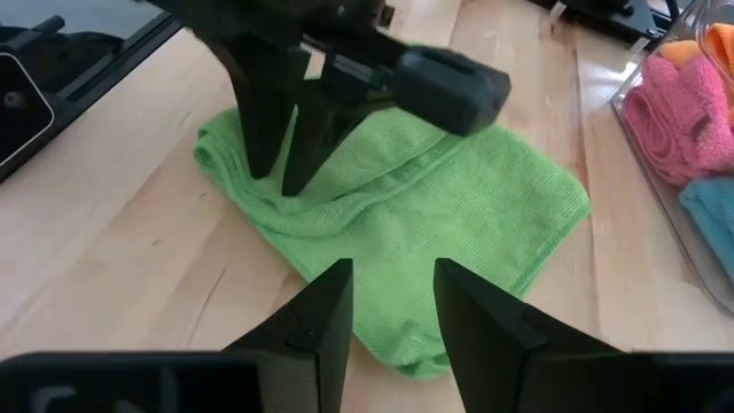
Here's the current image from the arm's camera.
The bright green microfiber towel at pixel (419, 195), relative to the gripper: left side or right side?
right
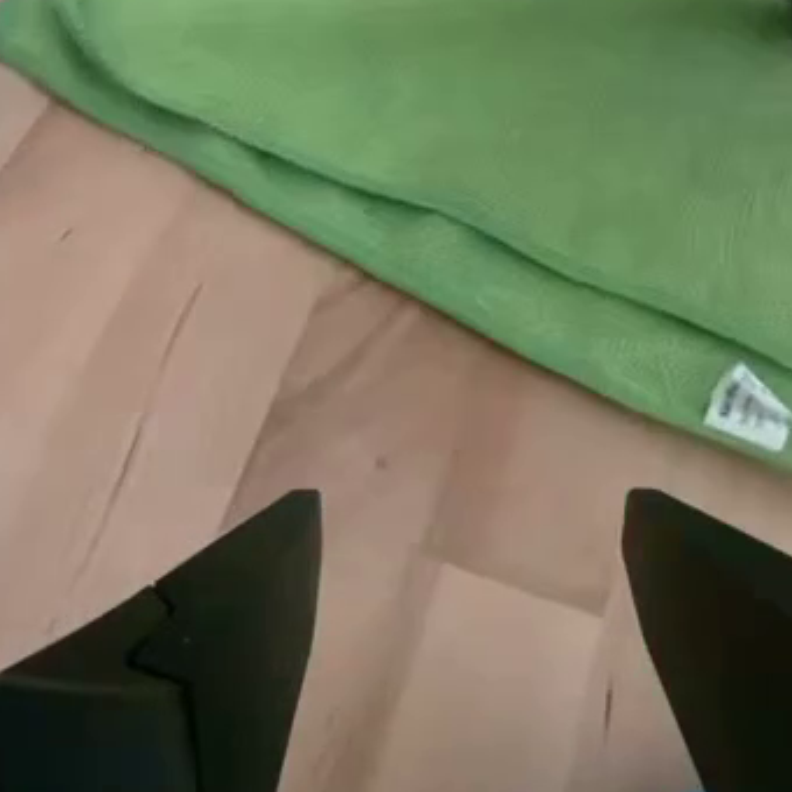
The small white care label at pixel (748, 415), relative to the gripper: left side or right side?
right
